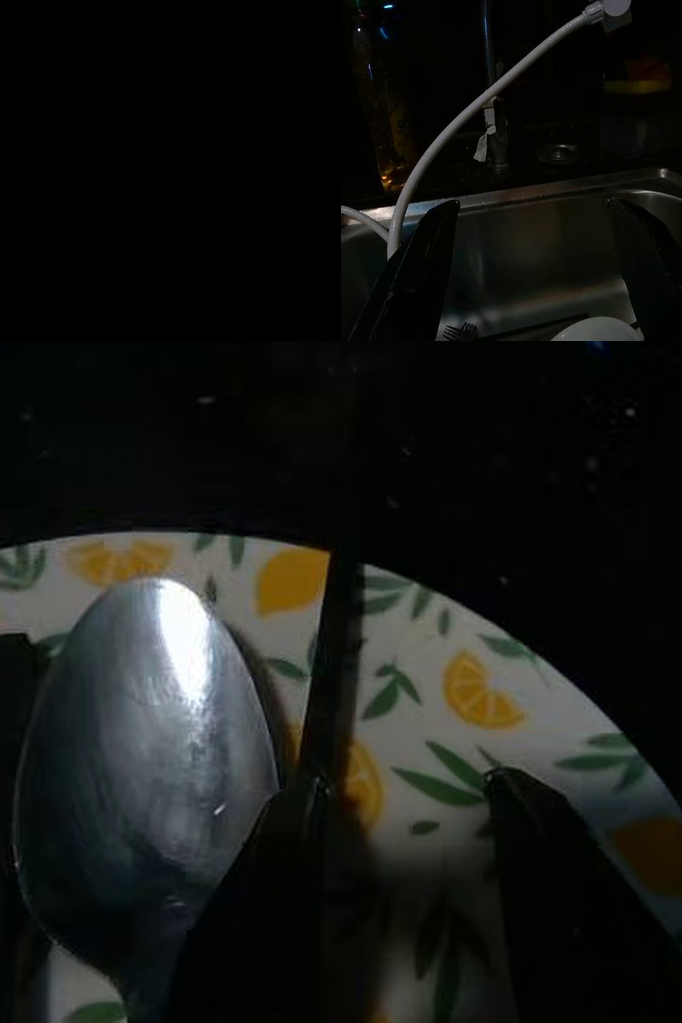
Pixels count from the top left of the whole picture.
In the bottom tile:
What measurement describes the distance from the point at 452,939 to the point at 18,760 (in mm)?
79

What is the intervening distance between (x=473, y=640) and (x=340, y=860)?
56 millimetres

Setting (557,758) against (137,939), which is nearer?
(137,939)

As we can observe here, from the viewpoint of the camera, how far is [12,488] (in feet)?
0.597

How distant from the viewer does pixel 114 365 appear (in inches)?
8.49

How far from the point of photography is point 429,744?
0.138 metres

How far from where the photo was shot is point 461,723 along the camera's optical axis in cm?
14.0

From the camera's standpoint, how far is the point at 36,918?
10.6 cm

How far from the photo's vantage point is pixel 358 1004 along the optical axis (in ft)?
0.364

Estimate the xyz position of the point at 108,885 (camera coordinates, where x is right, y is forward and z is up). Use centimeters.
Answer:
(-3.4, 10.5, -3.0)

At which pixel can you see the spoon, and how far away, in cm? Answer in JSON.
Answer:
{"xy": [147, 742], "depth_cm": 11.3}

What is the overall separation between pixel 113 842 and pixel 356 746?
4.9 cm

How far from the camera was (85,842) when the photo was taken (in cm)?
10.7

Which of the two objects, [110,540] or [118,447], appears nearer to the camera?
[110,540]

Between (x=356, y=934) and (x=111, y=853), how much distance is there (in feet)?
0.138

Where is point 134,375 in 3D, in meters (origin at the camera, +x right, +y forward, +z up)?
(-0.061, 0.213, 0.091)

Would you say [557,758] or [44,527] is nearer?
[557,758]

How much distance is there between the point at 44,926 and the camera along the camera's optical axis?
10.5 cm
